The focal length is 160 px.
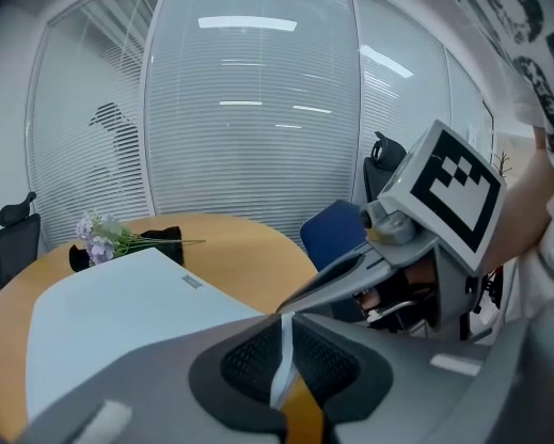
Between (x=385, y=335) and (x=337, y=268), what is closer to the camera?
(x=385, y=335)

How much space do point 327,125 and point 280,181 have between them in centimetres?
38.8

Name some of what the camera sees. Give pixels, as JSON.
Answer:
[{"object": "purple flowers", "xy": [99, 238]}]

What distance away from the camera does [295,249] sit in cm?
40.5

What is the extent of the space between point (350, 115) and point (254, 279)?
3.098ft

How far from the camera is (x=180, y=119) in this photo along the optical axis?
0.62 m

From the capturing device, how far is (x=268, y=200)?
82.3cm

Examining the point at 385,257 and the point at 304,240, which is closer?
the point at 385,257

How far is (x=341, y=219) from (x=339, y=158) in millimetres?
401

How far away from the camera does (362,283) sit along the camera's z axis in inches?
3.40

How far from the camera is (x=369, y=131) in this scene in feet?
2.62

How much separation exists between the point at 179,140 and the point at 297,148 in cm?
55.7

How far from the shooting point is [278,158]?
76.7cm

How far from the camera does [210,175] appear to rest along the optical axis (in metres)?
0.73

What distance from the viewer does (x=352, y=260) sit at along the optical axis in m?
0.14

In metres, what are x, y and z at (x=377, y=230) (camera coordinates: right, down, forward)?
(0.076, 0.005, 0.109)

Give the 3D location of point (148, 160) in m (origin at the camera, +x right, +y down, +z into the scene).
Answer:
(-0.607, -0.301, 0.640)

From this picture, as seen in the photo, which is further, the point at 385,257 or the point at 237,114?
the point at 237,114
